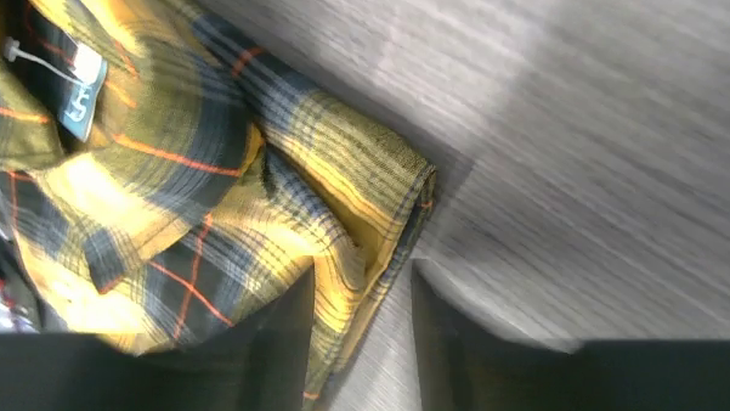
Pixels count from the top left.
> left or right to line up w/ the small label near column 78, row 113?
Left.
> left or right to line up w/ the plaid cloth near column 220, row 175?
Left.
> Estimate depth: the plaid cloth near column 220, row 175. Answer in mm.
147 mm.
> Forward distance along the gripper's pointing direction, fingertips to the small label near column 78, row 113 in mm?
74 mm.
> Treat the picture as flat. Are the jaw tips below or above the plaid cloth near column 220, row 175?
Below.
